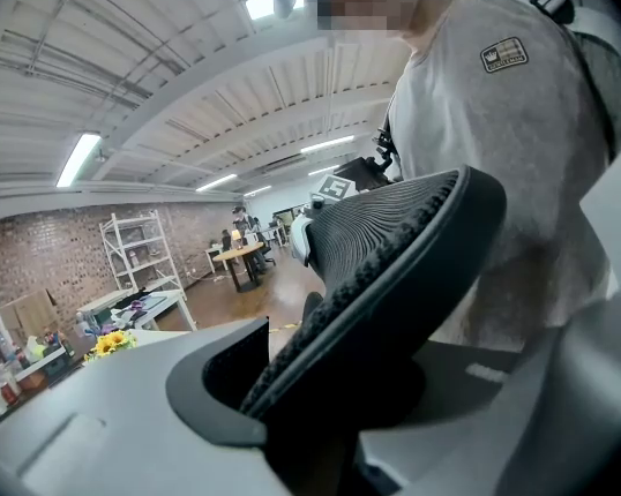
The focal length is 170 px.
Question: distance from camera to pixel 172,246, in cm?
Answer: 366.0 centimeters

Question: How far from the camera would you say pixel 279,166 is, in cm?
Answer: 442.6 centimeters

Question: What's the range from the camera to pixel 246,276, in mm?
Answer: 3876 millimeters

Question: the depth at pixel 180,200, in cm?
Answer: 389.2 centimeters

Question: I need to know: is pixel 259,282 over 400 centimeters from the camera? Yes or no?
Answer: no

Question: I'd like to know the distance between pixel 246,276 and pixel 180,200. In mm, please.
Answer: 2845 millimeters

